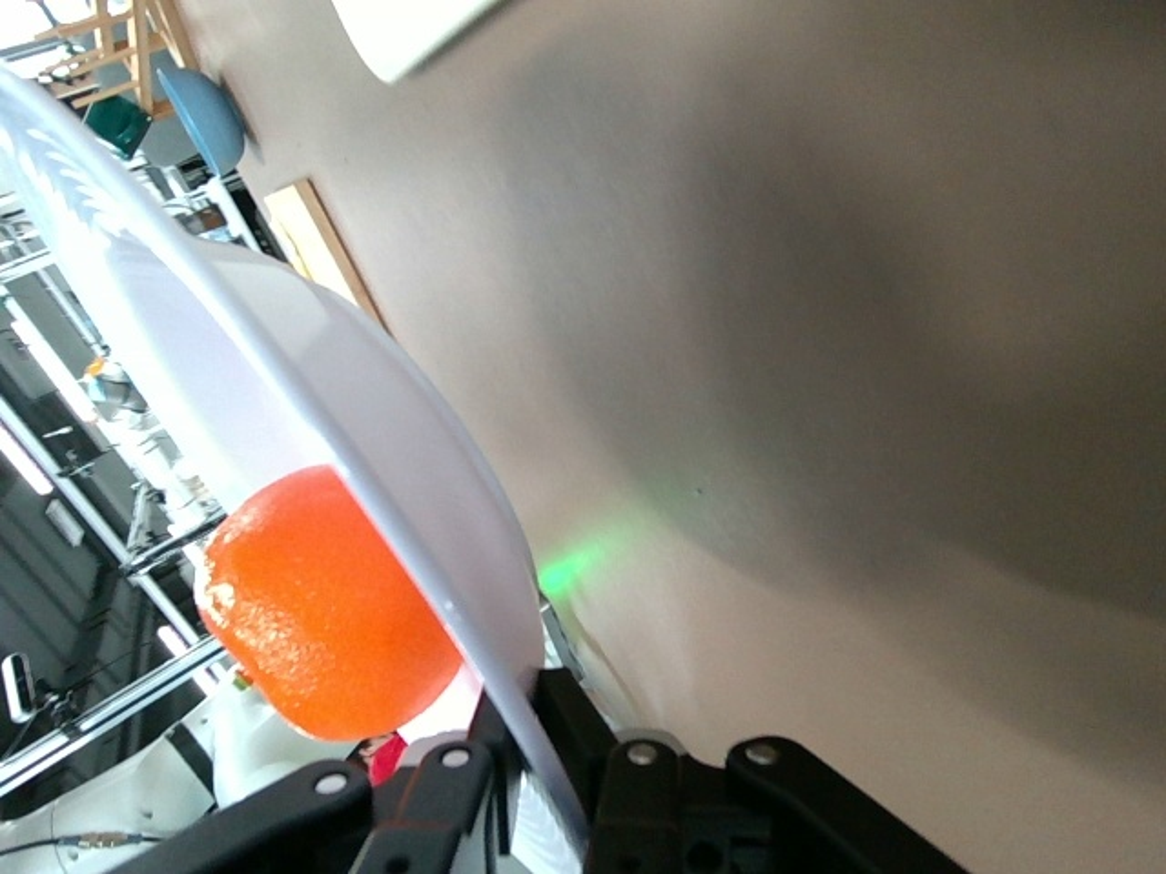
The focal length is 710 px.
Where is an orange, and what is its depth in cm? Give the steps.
Pixel: (305, 596)
Endpoints: (240, 506), (397, 726)
Size in the image = √((397 − 240)² + (726 − 506)²) = 270 px
Actual size ≈ 7.0 cm
Depth = focal length × actual size ÷ size in the image = 710 × 7.0 ÷ 270 = 18.4 cm
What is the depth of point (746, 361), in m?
0.241
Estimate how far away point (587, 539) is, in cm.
53.4
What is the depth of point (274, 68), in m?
0.603
